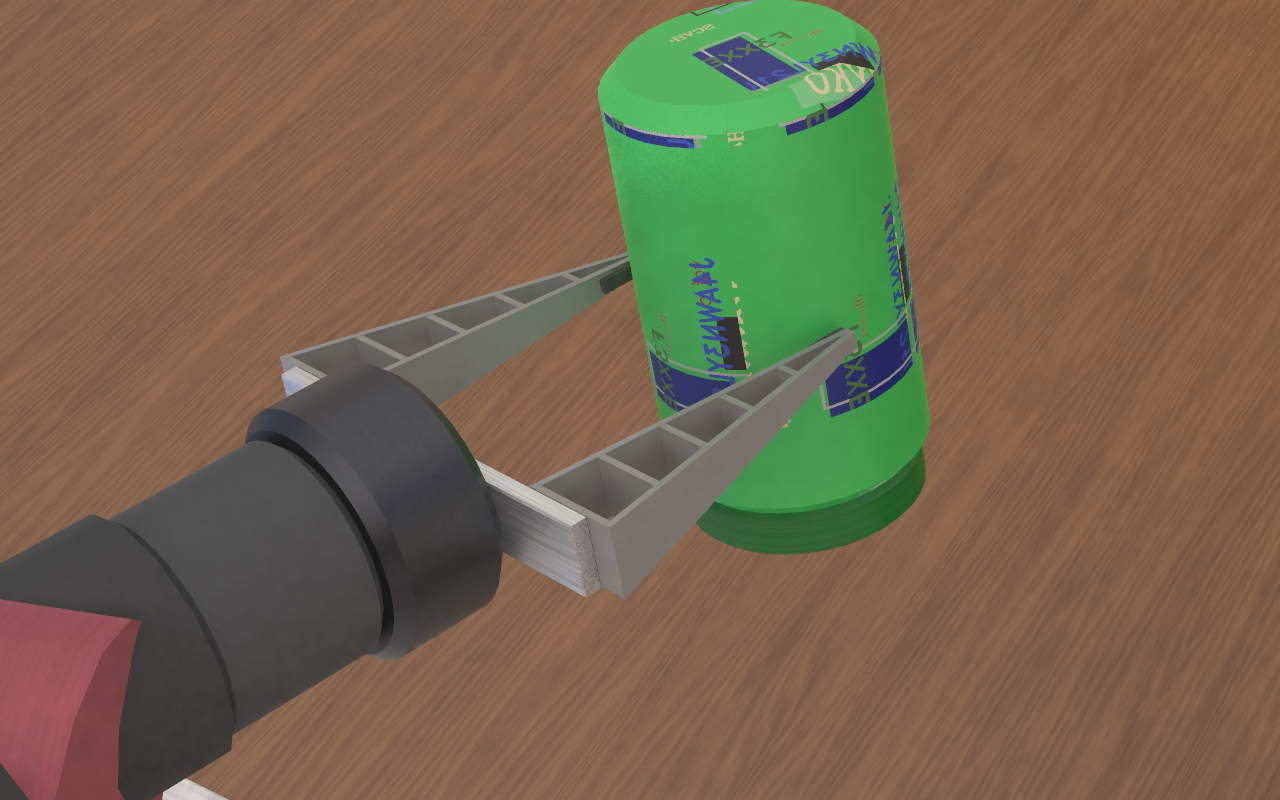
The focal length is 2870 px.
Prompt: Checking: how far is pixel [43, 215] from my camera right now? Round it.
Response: 8 feet.

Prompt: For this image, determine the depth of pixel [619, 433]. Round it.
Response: 7 feet.

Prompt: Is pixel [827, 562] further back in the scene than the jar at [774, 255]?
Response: Yes.

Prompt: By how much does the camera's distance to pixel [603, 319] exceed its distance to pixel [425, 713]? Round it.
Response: 1 foot.

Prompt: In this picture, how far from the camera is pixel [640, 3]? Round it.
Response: 9 feet.

